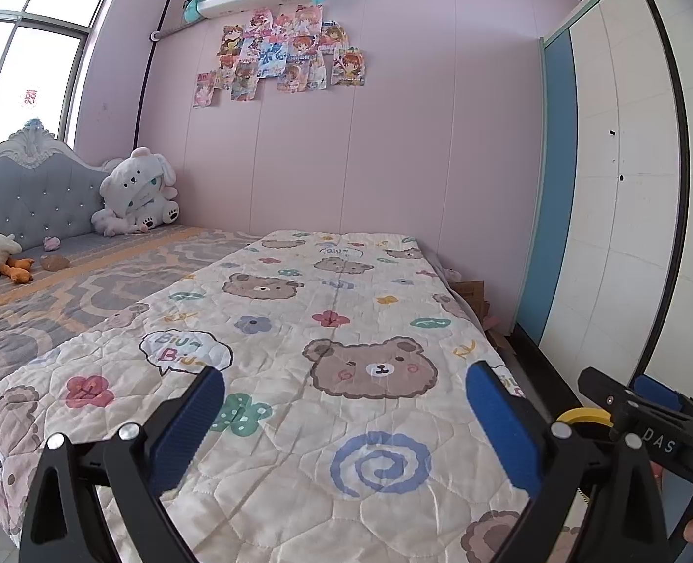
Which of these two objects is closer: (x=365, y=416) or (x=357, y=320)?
(x=365, y=416)

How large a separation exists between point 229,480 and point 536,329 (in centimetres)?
172.7

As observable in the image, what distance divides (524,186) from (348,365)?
1.681 m

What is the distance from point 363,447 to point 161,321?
1.622 ft

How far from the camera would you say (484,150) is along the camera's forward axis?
60.83 inches

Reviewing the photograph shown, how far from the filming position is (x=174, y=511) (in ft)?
0.599

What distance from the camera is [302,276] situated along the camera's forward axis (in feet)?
3.279

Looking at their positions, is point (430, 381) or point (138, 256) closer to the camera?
point (430, 381)

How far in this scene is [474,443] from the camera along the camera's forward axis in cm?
32.1

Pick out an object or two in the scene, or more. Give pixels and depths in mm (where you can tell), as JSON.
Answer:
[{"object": "grey headboard", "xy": [25, 194]}, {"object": "bear-print quilt", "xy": [324, 391], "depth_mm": 421}]

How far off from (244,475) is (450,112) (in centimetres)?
188.6

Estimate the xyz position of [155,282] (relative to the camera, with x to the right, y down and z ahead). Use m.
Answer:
(-0.619, 0.003, 0.842)

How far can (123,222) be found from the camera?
5.126ft

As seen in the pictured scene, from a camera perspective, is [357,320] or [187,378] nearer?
[187,378]

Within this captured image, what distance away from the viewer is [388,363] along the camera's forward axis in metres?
0.508

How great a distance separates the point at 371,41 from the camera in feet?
4.742

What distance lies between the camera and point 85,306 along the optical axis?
1.929ft

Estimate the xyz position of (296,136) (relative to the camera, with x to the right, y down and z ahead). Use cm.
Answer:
(-30.5, -89.4, 170.0)
